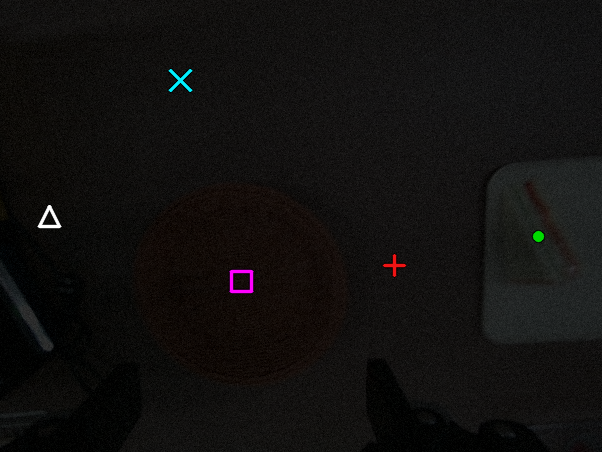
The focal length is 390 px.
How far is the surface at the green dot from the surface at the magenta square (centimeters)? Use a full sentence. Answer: A straight line from the surface at the green dot to the surface at the magenta square would be 41.4 cm long.
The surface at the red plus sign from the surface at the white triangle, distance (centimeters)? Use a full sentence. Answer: Taking depth into account, the surface at the red plus sign and the surface at the white triangle are 50.9 cm apart.
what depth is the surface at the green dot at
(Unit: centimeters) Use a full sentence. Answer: The image puts the surface at the green dot at a depth of 51.1 cm.
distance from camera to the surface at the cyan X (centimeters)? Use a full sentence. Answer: The surface at the cyan X appears at a camera distance of 51.7 cm.
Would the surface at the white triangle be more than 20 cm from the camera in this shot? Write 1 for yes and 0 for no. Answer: 1
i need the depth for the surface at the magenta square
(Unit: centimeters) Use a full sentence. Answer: The estimated depth of the surface at the magenta square from the camera is 56.4 cm.
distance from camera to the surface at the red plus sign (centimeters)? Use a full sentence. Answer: The surface at the red plus sign lies at roughly 55.9 cm from the camera.
